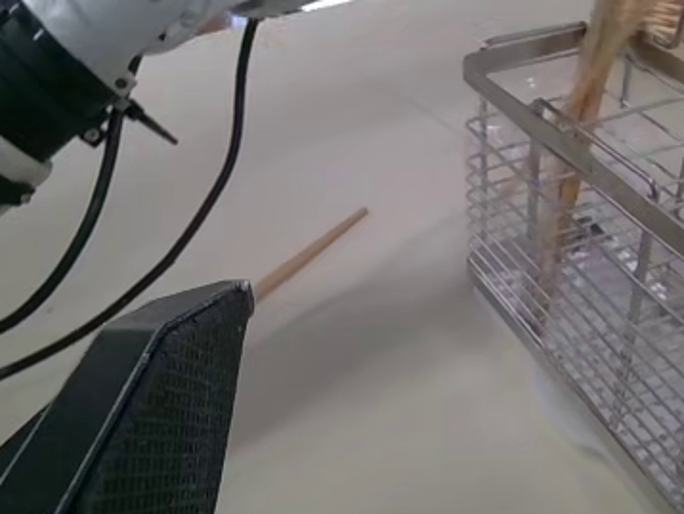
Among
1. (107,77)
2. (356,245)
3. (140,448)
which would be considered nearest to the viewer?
(140,448)

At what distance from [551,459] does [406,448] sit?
6.5 cm

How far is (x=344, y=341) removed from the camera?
40.3cm

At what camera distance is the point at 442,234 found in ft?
1.545

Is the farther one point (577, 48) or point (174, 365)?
point (577, 48)

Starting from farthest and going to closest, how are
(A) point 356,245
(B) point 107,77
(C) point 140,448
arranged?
(A) point 356,245 > (B) point 107,77 > (C) point 140,448

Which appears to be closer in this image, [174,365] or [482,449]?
[174,365]

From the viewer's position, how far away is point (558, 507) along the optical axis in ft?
1.011

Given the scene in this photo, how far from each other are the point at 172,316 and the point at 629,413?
0.279 metres

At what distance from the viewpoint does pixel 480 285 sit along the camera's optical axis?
41.8 cm

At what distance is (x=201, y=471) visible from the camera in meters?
0.084

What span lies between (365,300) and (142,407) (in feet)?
1.175

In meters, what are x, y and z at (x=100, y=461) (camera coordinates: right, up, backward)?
(-0.020, -0.017, -0.063)

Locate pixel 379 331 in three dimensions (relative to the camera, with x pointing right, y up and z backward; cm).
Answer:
(2.0, -4.0, -40.6)

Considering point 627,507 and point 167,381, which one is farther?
point 627,507

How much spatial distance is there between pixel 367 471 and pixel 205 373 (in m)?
0.263

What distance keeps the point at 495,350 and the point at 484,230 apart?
0.223 feet

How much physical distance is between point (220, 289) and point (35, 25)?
208 mm

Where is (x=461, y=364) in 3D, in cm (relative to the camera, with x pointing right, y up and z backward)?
(6.1, -5.4, -37.9)

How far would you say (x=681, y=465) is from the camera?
0.960ft

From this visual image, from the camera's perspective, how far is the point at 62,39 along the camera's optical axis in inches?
10.56

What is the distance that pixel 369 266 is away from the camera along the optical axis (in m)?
0.453

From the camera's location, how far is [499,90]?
0.319 meters
